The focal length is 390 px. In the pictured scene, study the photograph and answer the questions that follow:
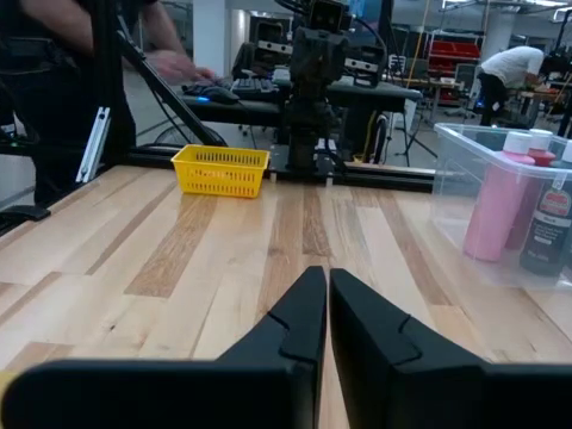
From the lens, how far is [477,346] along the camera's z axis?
1.149ft

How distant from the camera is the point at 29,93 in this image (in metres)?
0.749

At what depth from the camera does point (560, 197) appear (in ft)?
1.262

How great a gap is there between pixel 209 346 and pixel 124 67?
575 mm

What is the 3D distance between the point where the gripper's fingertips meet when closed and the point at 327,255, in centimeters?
38.3

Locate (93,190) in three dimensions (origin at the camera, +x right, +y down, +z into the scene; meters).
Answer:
(-0.311, -0.039, 0.627)

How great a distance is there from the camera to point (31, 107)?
75.7 cm

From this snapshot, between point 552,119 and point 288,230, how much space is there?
13.930ft

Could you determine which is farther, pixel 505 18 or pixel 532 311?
pixel 505 18

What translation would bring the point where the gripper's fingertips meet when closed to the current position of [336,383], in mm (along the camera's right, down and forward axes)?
(28, 113, 191)

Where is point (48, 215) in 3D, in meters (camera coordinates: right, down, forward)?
(-0.322, 0.001, 0.526)

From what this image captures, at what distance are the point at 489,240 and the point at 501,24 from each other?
4.322m

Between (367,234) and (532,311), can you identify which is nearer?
(532,311)

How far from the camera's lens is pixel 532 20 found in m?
3.672

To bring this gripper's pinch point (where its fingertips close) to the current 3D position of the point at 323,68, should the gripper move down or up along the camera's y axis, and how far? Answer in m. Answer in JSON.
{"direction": "up", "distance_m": 0.216}

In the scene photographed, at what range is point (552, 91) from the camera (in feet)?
12.048

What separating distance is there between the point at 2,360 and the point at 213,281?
7.41 inches

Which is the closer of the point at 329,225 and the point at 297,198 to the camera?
the point at 329,225

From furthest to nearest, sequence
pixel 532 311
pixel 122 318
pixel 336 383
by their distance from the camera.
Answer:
1. pixel 532 311
2. pixel 122 318
3. pixel 336 383

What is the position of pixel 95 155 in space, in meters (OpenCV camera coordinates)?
(-0.332, -0.103, 0.679)

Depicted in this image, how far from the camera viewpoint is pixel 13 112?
2.494 ft

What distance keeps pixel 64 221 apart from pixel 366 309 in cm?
53.8

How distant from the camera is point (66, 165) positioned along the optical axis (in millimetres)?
771

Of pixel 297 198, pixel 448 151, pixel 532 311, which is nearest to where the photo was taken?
pixel 532 311

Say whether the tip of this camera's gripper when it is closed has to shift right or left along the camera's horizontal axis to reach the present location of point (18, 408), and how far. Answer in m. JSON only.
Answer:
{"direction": "left", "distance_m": 0.037}

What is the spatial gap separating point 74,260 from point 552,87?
176.15 inches

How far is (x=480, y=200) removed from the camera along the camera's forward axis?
0.459 meters
